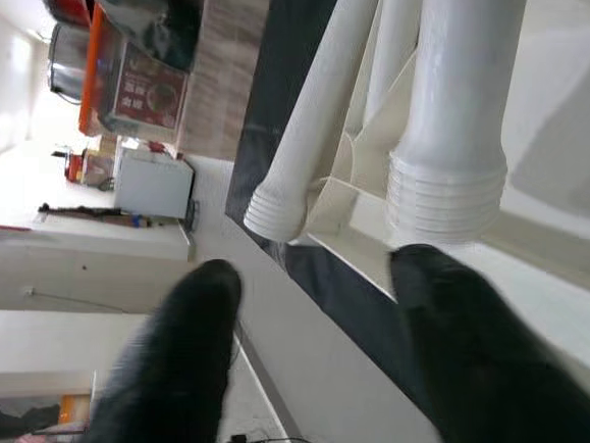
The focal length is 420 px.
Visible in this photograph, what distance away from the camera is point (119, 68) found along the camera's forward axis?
118.6 centimetres

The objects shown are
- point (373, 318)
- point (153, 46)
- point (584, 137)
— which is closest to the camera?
point (584, 137)

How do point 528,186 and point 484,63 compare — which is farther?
point 528,186

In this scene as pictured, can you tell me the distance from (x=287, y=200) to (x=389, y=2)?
0.169 meters

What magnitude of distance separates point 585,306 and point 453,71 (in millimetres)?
117

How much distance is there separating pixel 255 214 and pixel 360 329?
5.21 inches

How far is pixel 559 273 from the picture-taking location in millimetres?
185

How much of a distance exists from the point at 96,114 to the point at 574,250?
4.193 ft

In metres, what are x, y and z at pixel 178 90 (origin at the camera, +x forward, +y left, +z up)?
(1.269, 0.354, 0.400)

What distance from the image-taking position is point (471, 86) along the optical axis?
0.148 m

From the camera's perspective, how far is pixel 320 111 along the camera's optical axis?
34.7 centimetres

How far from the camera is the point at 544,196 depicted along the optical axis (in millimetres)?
212

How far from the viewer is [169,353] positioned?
0.070 meters

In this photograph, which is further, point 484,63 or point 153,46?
point 153,46

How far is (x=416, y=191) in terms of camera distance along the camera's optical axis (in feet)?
0.552

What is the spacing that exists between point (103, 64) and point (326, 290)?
1100 millimetres

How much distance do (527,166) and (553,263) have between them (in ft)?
0.183

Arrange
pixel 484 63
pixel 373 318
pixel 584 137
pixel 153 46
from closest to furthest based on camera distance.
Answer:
pixel 484 63 → pixel 584 137 → pixel 373 318 → pixel 153 46

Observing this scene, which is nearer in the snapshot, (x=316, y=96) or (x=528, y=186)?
(x=528, y=186)

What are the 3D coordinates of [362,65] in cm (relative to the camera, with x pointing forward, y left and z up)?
(32.5, -5.2, 12.1)

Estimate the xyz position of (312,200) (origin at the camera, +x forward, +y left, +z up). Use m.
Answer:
(0.369, -0.015, 0.018)

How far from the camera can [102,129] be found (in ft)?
4.017

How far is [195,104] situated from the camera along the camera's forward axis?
1264 mm
